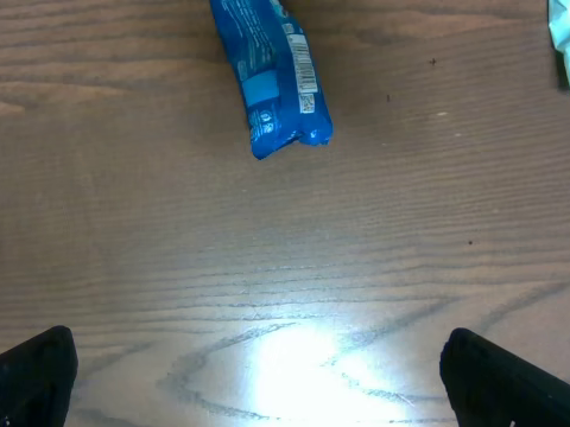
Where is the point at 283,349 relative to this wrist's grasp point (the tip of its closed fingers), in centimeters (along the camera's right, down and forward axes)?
(0.6, 6.5, 18.5)

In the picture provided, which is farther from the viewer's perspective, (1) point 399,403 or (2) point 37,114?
(1) point 399,403

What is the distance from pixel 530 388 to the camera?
7.0 cm

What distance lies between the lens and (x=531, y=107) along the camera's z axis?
0.273 metres

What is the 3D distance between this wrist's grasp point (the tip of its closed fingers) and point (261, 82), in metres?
0.180

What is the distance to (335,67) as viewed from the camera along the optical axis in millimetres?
268

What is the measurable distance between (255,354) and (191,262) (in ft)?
0.267

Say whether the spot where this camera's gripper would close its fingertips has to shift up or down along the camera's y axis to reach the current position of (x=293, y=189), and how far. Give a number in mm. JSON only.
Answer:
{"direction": "up", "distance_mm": 51}

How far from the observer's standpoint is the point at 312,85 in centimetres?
23.7

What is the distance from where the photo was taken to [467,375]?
0.089m

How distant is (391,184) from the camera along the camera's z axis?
0.898ft

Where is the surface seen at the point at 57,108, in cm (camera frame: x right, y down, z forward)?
(-16.3, -7.5, 26.3)

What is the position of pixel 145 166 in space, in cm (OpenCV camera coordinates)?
(-10.0, -3.3, 26.8)

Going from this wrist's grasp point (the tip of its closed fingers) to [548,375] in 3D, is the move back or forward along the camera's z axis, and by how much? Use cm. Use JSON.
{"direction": "back", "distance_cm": 2.2}

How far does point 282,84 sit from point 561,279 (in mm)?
234

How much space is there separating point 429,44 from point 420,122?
0.053 meters

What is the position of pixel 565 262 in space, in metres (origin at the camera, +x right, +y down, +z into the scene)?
(0.194, 0.034, 0.280)

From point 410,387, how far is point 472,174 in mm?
157

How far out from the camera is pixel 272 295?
0.277m

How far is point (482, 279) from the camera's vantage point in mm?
279

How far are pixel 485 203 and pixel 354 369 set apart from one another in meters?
0.149

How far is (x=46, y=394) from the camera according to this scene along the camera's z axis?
0.271ft

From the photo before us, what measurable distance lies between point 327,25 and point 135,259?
212 millimetres
